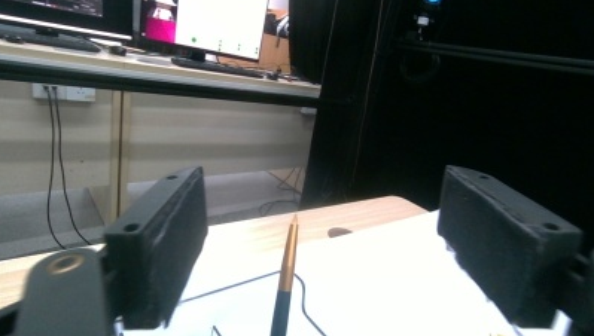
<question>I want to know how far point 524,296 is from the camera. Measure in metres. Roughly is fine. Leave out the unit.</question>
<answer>0.07</answer>
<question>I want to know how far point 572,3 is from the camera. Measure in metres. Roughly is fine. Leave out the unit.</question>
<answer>1.00</answer>
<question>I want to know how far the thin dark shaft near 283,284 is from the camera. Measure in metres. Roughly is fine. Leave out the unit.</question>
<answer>0.17</answer>
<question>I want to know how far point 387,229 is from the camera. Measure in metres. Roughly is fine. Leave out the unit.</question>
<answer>0.48</answer>
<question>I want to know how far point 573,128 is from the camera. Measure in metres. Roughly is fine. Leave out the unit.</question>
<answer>0.99</answer>
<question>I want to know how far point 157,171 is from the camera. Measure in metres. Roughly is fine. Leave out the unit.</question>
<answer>1.44</answer>
